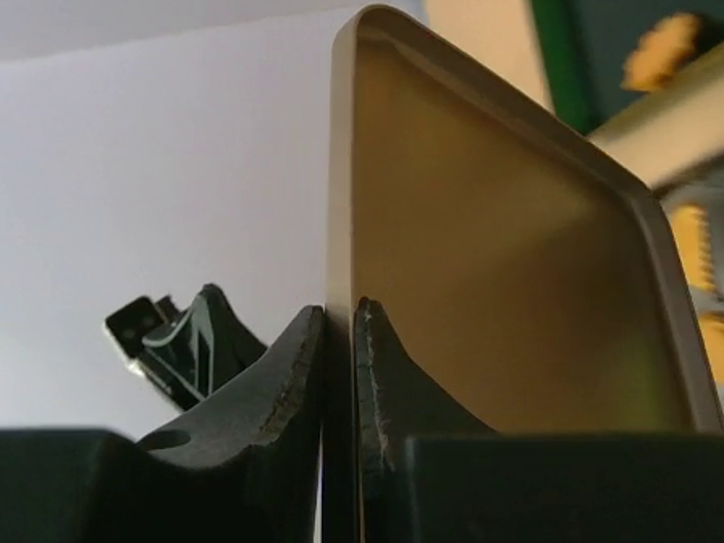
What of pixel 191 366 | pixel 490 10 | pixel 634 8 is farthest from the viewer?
pixel 490 10

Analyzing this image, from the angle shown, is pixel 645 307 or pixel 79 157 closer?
pixel 645 307

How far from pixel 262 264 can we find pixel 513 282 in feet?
2.255

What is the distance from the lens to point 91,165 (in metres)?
0.876

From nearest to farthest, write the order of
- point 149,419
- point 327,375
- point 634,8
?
point 327,375 → point 634,8 → point 149,419

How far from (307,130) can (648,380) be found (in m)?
0.728

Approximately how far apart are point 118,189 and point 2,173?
0.531 ft

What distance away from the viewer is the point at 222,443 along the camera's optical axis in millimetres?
75

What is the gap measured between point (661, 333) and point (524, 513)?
0.252m

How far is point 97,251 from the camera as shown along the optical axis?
85.7cm

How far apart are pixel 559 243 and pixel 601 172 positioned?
58 mm

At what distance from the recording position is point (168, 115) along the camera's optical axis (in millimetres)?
894

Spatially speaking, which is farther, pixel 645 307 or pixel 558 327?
pixel 645 307

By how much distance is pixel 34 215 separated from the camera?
86.1 centimetres

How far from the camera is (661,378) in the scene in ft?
0.800

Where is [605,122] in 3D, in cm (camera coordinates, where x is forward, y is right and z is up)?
(43.8, 17.0, 10.4)

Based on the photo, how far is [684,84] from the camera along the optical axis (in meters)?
0.331

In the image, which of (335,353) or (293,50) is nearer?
(335,353)

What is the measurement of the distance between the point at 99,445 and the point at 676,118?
39.4 centimetres

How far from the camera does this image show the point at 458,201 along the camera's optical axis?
19.4 centimetres

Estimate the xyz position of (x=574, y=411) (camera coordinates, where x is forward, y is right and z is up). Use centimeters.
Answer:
(20.2, 6.6, -4.4)

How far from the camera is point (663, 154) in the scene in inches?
15.08

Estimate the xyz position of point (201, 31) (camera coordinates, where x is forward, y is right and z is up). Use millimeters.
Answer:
(908, -234, 349)
